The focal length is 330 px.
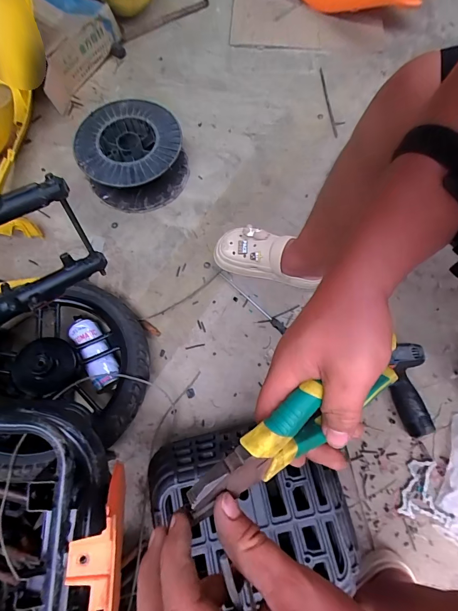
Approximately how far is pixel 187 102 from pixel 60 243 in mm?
573

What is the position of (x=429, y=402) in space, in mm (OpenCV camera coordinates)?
(452, 220, 745)

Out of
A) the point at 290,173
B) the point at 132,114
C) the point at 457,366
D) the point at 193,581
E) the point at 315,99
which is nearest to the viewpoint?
the point at 193,581

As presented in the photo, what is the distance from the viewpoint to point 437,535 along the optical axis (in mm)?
660

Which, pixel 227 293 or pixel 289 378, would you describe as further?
pixel 227 293

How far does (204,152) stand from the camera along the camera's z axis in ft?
3.23

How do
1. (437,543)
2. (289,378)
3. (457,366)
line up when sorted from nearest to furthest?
(289,378), (437,543), (457,366)

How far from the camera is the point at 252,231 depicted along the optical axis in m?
0.79

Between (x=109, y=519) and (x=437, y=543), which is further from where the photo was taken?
(x=437, y=543)

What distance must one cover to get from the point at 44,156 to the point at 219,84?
0.59 metres

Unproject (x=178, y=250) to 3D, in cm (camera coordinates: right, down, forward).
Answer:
(-13.1, -14.4, 86.1)

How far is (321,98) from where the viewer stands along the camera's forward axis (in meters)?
1.12

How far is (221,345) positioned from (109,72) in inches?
38.08

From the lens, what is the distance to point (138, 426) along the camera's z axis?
724 millimetres

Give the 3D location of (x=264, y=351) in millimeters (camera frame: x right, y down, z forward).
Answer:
(85, 108, 777)

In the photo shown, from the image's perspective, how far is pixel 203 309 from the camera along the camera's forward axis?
80.6 centimetres

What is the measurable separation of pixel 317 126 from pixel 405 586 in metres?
1.14

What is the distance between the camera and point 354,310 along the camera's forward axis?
205mm

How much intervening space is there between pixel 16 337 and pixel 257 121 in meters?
0.91

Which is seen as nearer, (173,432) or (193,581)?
(193,581)

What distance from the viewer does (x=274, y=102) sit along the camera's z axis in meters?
1.08

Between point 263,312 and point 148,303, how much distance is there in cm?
28.2

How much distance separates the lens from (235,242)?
2.591 feet
